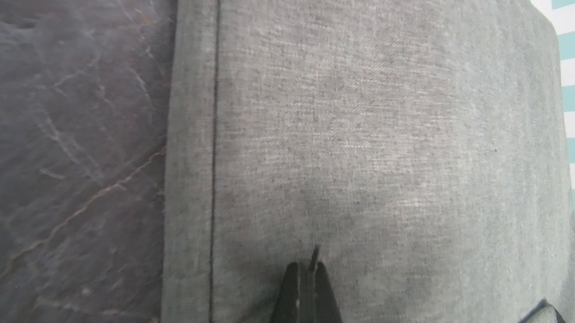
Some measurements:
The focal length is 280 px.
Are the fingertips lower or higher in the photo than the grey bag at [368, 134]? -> lower
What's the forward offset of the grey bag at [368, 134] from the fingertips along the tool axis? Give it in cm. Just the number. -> 3.0
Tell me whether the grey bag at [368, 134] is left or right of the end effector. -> right
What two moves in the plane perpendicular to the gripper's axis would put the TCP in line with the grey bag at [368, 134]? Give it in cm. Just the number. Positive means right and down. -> (2.5, -3.7)
